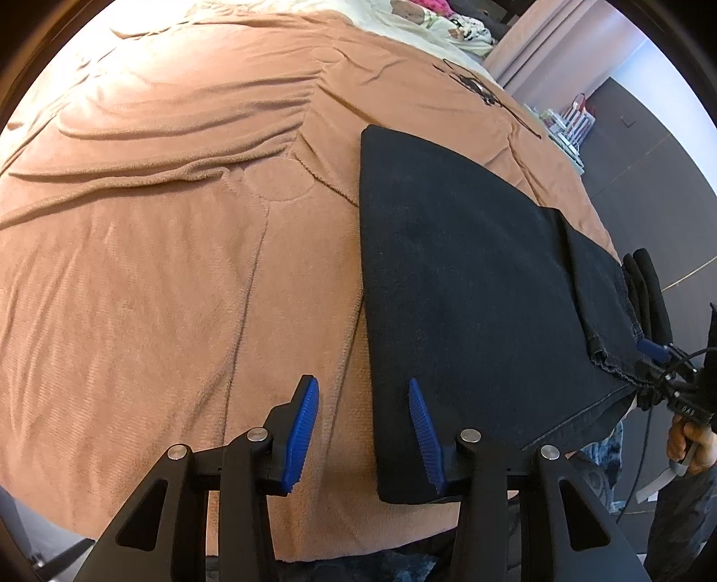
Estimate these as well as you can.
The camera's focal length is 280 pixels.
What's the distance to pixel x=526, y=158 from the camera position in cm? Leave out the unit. 41.3
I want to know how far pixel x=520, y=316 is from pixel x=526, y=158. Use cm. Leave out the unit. 44.9
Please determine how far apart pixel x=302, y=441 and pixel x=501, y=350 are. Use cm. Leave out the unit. 13.9
